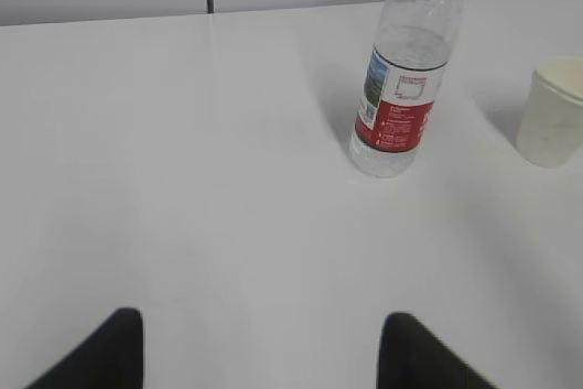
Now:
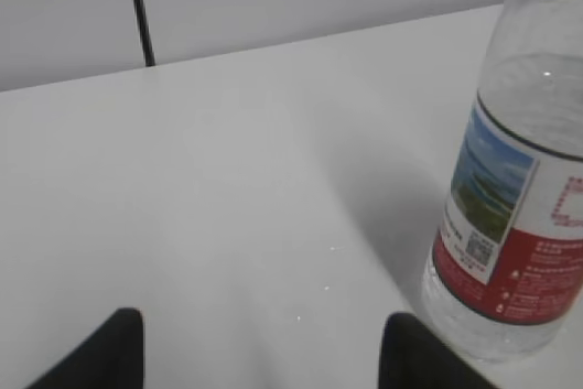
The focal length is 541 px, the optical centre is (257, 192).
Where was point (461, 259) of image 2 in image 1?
[363, 118]
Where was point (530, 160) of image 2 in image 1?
[386, 67]
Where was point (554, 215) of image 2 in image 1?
[396, 93]
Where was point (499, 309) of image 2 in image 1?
[377, 142]
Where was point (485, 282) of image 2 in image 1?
[371, 128]
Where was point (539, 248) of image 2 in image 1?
[391, 109]
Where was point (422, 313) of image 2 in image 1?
[351, 159]
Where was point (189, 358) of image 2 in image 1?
[230, 161]
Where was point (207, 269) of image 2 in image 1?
[241, 126]
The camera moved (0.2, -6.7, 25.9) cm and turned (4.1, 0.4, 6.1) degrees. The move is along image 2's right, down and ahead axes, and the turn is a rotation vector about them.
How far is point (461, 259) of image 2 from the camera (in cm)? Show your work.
In image 1: (363, 118)
Lens distortion: small
Corrected for the turn = (363, 118) rotated by (-4.1, -0.4, -6.1) degrees = (352, 147)
Shift in y = 147 − 259 = -112 px
Pixels from centre = 147 − 192 = -45 px
Depth = (focal length × move down − pixels from centre × move ahead) ÷ shift = (541 × (-6.7) − (-45) × 25.9) ÷ (-112) = (-3624.7 − (-1165.5)) ÷ (-112) = -2459.2 ÷ (-112) = 22.0 cm
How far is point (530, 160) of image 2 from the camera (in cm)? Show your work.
In image 1: (386, 67)
Lens distortion: small
Corrected for the turn = (386, 67) rotated by (-4.1, -0.4, -6.1) degrees = (368, 95)
Shift in x = 368 − 530 = -162 px
Pixels from centre = 368 − 257 = 111 px
Depth = (focal length × move right − pixels from centre × move ahead) ÷ shift = (541 × 0.2 − 111 × 25.9) ÷ (-162) = (108.2 − 2874.9) ÷ (-162) = -2766.7 ÷ (-162) = 17.1 cm
